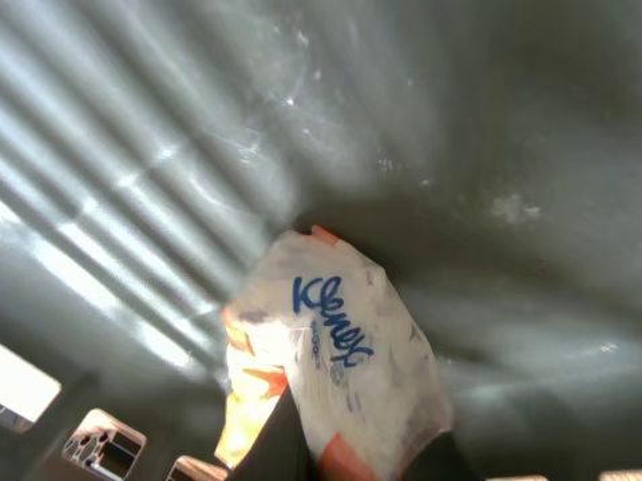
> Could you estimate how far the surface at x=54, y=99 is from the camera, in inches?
Approximately 3.2 in.
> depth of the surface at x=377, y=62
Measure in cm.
The camera is 6.3 cm from the surface at x=377, y=62.
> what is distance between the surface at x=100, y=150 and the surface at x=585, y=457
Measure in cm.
Estimated: 11.9 cm.
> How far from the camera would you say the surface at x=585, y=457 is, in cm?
It's 9.0 cm away.
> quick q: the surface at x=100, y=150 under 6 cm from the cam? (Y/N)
N
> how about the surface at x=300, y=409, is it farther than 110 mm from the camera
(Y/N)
N
